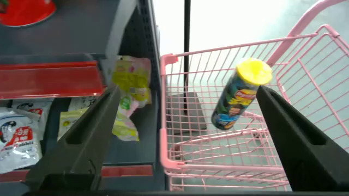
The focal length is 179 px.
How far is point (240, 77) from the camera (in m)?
0.317
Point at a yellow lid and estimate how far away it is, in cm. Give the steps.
Location: (254, 70)
Edges: (239, 63), (270, 79)
Size in the image = sqrt((270 - 239)^2 + (79 - 63)^2) = 35 px
Physical size ≈ 5.9 cm
Distance = focal length * physical size / size in the image = 179 * 5.9 / 35 = 30.2 cm
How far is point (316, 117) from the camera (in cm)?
111.8
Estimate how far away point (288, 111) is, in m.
0.097
